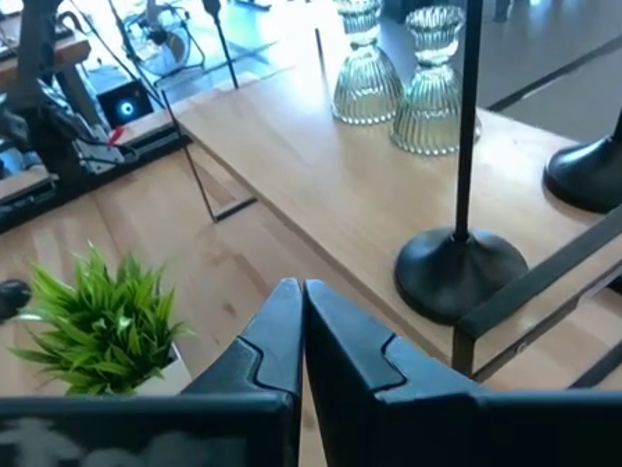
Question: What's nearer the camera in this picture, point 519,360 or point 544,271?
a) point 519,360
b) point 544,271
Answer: b

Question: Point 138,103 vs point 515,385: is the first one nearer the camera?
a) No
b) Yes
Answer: a

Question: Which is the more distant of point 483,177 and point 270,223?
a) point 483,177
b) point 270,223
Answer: b

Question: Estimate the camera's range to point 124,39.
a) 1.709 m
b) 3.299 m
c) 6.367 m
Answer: b

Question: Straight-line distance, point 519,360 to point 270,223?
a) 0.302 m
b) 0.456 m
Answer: a

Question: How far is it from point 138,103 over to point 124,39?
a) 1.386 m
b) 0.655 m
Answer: a

